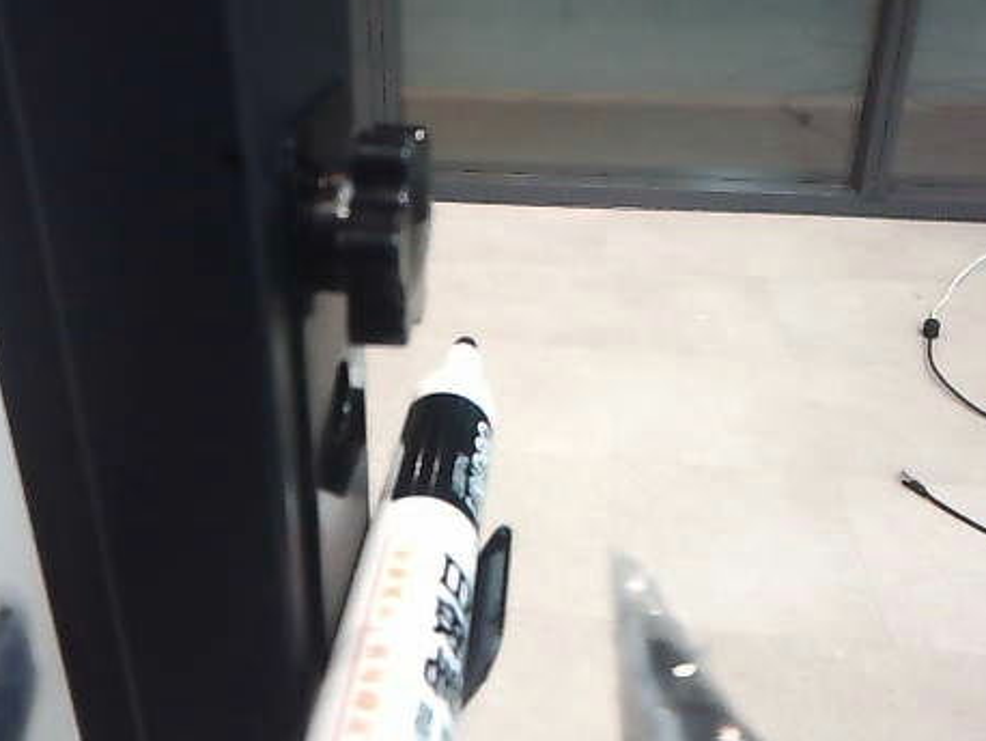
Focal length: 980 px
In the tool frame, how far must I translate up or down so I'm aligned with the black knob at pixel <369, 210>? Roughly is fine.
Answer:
up by 4 centimeters
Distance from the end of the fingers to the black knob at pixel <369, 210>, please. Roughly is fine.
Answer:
~4 centimeters
